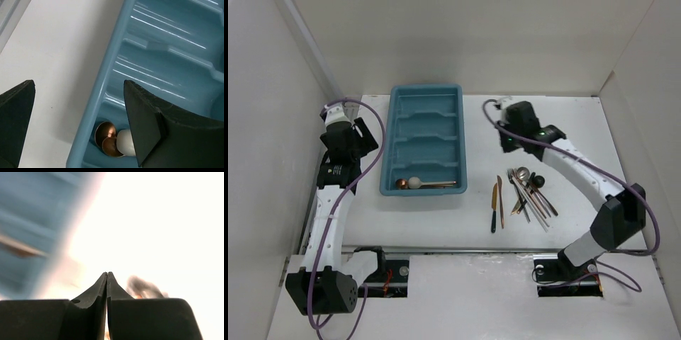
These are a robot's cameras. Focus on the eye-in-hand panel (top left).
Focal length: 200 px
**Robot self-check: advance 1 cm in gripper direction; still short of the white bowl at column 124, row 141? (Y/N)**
Y.

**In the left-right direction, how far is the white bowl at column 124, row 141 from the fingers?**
Right by 7.5 cm.

